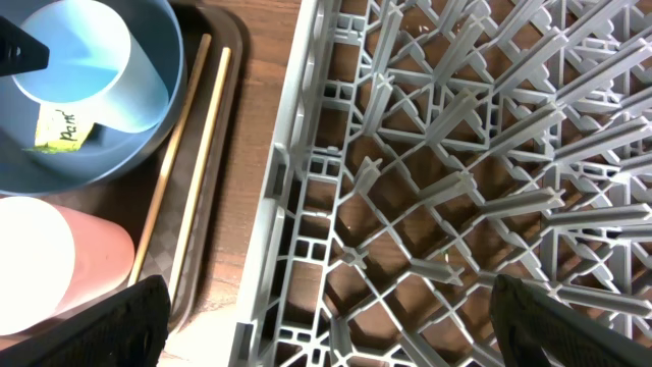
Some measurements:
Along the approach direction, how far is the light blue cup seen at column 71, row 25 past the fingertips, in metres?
The approach depth from the fingertips to the light blue cup seen at column 71, row 25 is about 0.176 metres.
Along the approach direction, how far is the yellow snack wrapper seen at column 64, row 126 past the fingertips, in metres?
The approach depth from the fingertips to the yellow snack wrapper seen at column 64, row 126 is about 0.197 metres.
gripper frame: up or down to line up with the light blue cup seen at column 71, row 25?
In the end effector's frame, pointing straight at the light blue cup seen at column 71, row 25 requires the gripper to move up.
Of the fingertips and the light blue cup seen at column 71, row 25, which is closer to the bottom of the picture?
The fingertips are closer to the bottom edge than the light blue cup seen at column 71, row 25.
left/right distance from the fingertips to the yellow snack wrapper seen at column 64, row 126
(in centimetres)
The sideways correction needed to align the end effector with the yellow snack wrapper seen at column 64, row 126 is 21.9 centimetres to the left.
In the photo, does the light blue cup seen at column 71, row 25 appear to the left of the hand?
Yes.
